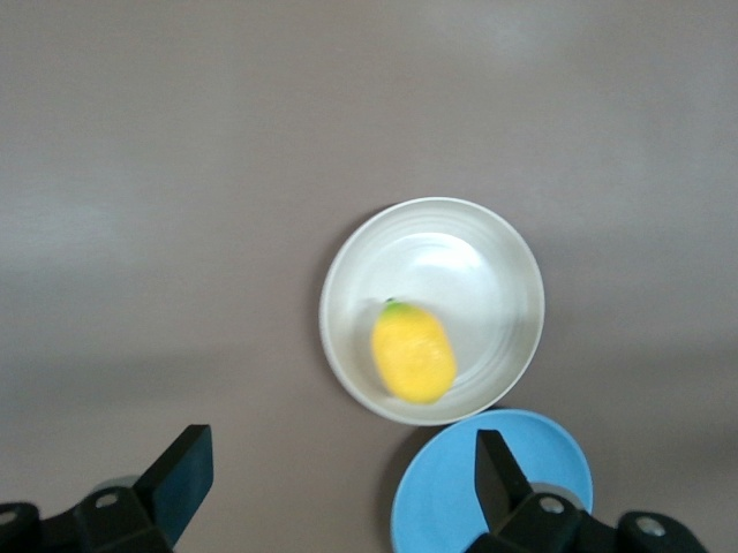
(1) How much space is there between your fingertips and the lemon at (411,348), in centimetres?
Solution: ~18.8cm.
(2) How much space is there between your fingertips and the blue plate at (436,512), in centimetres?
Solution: ~31.0cm.
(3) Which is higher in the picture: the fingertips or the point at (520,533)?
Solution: The fingertips.
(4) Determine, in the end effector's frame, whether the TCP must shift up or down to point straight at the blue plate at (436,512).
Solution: Down.
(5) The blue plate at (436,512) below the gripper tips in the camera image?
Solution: Yes.
